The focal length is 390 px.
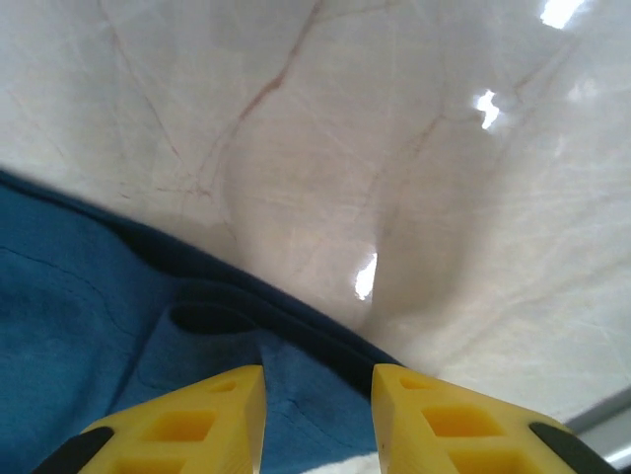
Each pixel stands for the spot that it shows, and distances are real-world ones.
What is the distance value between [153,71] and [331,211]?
42 mm

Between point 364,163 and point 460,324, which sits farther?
point 460,324

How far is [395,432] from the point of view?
6.8 centimetres

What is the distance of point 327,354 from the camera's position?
99 mm

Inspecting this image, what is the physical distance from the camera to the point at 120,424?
6.4 centimetres

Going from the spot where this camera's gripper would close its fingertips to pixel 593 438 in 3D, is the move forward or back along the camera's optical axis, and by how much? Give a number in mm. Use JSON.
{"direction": "forward", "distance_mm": 29}

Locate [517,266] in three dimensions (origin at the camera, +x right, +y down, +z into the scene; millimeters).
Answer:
(45, 6, 84)

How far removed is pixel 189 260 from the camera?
0.296 ft

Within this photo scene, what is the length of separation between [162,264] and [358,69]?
6.1 cm

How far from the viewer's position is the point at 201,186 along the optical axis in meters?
0.08

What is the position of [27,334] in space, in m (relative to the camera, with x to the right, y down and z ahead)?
(-0.074, 0.025, 0.100)

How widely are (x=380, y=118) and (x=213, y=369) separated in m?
0.07

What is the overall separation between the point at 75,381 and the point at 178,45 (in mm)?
94

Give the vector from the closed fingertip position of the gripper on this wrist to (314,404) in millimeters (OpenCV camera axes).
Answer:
(-1, 10, 13)

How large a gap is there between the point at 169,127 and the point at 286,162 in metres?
0.02

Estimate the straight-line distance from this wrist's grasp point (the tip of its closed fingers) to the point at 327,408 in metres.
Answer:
0.02

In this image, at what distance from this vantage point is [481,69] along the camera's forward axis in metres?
0.06

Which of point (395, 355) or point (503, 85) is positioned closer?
point (503, 85)

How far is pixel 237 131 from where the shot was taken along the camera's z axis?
73mm

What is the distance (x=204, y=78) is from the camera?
6.7 cm

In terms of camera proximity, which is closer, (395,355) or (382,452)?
(382,452)

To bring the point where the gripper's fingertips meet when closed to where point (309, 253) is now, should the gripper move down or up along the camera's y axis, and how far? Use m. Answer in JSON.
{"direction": "up", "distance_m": 0.032}

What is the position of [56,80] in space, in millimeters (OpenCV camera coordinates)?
(-47, -29, 70)

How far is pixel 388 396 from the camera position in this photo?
74 mm

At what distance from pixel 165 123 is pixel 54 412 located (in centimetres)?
9.7
